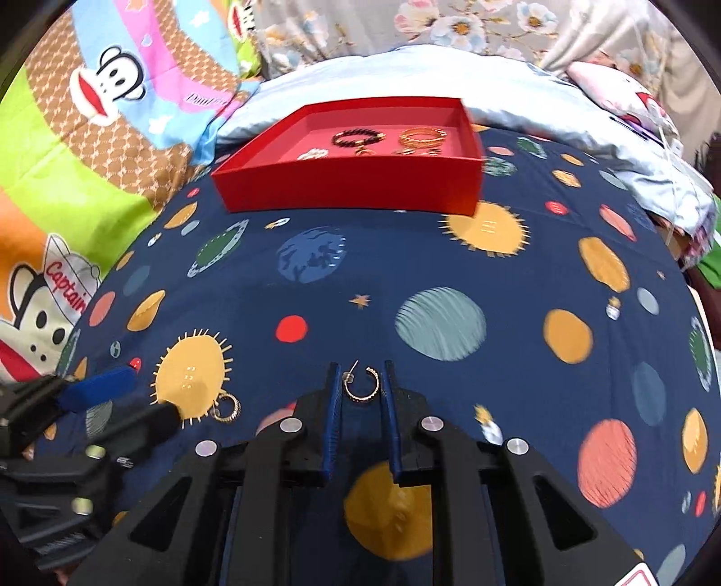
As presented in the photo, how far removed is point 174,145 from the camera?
1.165 ft

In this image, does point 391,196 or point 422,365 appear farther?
point 391,196

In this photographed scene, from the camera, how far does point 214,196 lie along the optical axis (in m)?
0.296

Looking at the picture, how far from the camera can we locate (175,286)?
204mm

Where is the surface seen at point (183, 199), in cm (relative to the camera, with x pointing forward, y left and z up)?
(32.3, 25.8, 15.0)

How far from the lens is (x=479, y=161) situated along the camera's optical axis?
6.36 inches

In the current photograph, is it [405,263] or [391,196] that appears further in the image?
[391,196]

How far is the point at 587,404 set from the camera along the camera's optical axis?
10.6cm

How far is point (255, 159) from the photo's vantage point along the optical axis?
0.915 ft

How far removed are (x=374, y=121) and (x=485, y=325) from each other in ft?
1.164

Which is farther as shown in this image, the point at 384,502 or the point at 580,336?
the point at 580,336

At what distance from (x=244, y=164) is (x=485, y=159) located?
0.270 meters

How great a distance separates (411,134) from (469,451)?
1.200ft

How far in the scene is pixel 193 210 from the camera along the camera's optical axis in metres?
0.286

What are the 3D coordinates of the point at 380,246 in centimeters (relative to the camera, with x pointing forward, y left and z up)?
(19.3, -1.3, 4.0)

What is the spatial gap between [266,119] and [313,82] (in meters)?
0.322

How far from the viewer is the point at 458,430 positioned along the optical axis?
7.5cm

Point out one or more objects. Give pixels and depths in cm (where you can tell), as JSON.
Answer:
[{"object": "gold bangle", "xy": [424, 134]}, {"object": "dark bead bracelet", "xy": [358, 135]}, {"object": "gold hoop earring", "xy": [361, 386]}, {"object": "red tray", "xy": [343, 189], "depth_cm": 21.0}]
